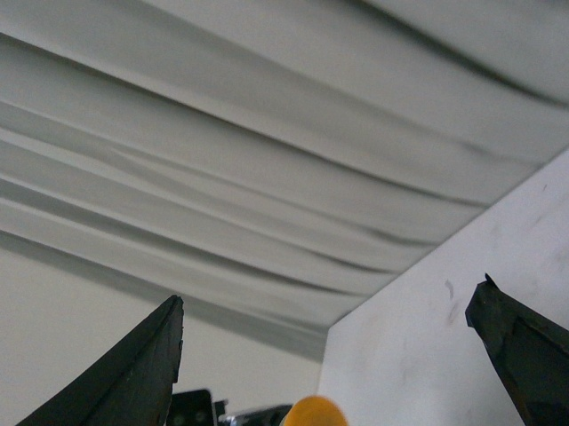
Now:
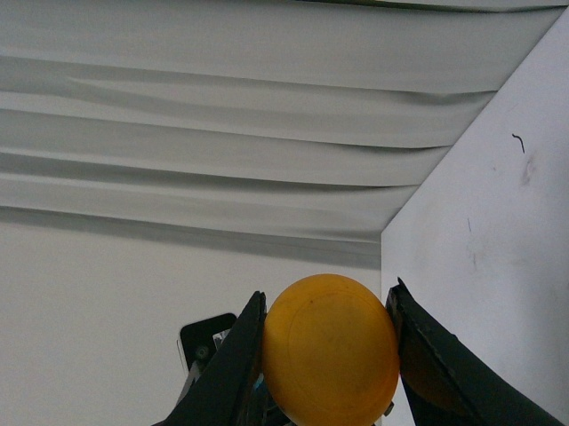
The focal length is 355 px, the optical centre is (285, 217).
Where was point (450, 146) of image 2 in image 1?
[398, 274]
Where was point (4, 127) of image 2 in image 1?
[32, 168]
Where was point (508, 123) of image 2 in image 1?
[444, 272]
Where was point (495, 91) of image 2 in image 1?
[438, 245]
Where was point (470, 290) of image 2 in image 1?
[397, 401]
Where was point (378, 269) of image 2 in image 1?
[320, 361]
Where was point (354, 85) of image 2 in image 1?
[337, 217]
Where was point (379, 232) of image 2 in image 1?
[327, 327]
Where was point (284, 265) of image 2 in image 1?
[235, 341]
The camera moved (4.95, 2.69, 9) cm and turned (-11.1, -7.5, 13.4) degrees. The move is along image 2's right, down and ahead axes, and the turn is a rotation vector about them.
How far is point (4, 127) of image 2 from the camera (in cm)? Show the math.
Match in image 1: (32, 168)
Lens distortion: small
Without the rotation = (32, 168) rotated by (11.1, 7.5, -13.4) degrees = (78, 156)
Parallax in x = 78 − 4 = 74 px
Pixels from centre = 78 − 285 = -207 px
Depth = (focal length × move right − pixels from centre × move ahead) / parallax = (355 × 4.95 − (-207) × 9) / 74 = (1757.25 − (-1863)) / 74 = 3620.25 / 74 = 48.9 cm
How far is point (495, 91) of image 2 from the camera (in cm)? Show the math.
Match in image 1: (438, 245)
Lens distortion: small
Without the rotation = (438, 245) rotated by (11.1, 7.5, -13.4) degrees = (493, 131)
Parallax in y = 131 − 91 = 40 px
Pixels from centre = 131 − 217 = -86 px
Depth = (focal length × move down − pixels from centre × move ahead) / parallax = (355 × 2.69 − (-86) × 9) / 40 = (954.95 − (-774)) / 40 = 1728.95 / 40 = 43.2 cm
